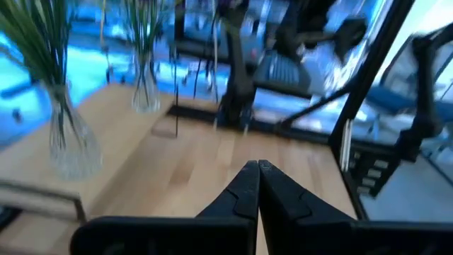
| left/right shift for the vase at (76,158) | 240 mm left |
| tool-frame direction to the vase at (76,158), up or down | down |
